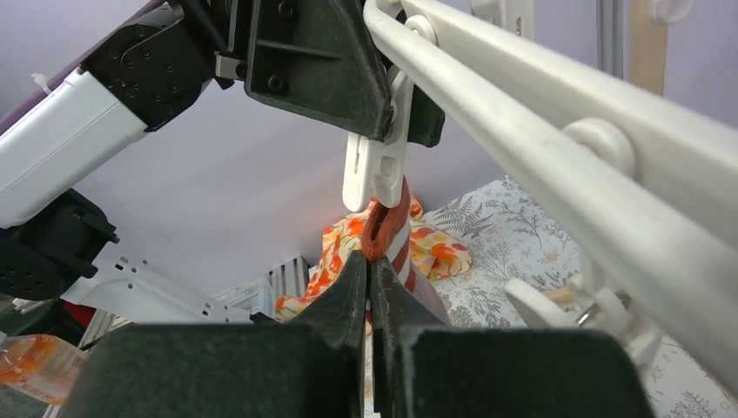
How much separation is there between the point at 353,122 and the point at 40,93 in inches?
10.69

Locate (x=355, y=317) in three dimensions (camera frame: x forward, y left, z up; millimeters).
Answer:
(82, 4, -23)

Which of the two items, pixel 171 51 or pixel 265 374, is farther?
pixel 171 51

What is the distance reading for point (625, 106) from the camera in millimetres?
61

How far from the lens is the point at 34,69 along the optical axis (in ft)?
1.780

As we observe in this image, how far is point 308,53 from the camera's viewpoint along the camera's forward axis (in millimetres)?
147

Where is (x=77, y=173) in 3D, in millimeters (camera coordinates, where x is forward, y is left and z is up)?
(293, 233, 31)

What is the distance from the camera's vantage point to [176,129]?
2.077 feet

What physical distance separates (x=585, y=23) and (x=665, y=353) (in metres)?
0.571

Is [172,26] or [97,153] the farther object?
[97,153]

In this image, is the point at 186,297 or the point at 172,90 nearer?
the point at 172,90

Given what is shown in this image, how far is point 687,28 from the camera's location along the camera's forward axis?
0.564 metres

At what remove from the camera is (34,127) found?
26.3 centimetres

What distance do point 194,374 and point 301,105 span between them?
0.432ft

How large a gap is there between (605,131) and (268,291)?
76.8 centimetres

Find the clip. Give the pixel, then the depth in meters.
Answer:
[369, 170], 0.130 meters

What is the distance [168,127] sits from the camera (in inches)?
24.73

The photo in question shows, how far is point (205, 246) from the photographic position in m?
0.765
